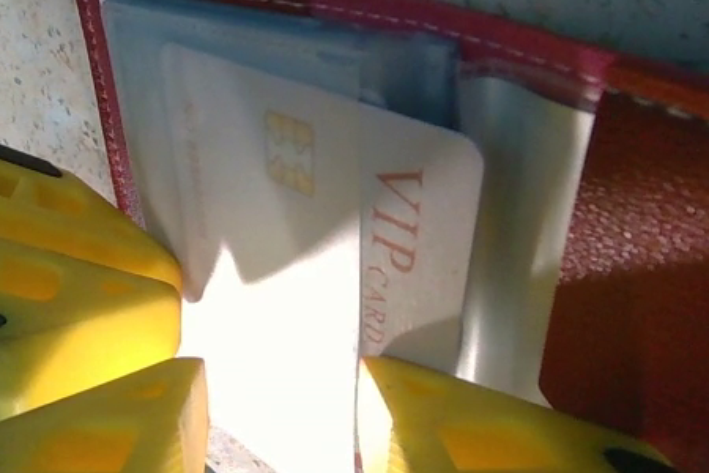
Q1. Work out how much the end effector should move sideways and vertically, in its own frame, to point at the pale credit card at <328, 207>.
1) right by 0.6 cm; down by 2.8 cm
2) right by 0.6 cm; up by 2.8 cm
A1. 2

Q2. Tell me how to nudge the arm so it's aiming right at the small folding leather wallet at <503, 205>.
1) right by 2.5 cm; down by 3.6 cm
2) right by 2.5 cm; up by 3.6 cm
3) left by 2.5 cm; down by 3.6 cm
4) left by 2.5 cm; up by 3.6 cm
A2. 2

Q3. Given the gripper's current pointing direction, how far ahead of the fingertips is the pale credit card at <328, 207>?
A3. 0.6 cm

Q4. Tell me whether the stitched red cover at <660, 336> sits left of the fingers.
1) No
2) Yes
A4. 1

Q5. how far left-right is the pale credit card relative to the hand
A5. Right by 0.6 cm

